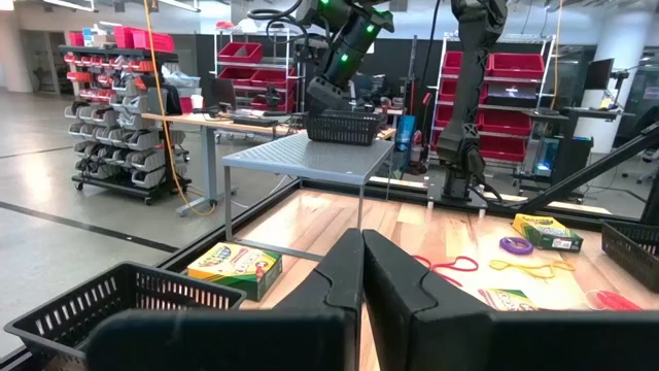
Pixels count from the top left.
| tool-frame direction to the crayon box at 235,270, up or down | down |
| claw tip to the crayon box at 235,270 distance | 0.33 meters |
